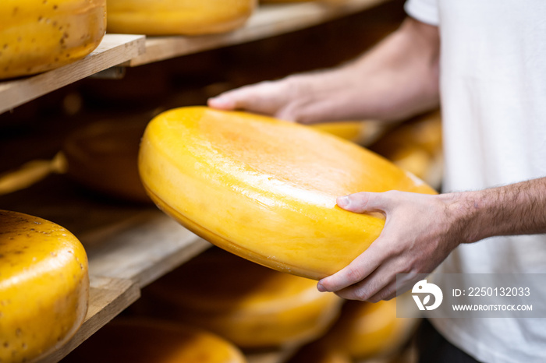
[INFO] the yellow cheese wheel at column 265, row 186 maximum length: 34.4 cm
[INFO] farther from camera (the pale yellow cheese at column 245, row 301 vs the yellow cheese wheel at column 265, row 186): the pale yellow cheese
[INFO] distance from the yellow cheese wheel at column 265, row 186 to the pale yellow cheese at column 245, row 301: 43.9 cm
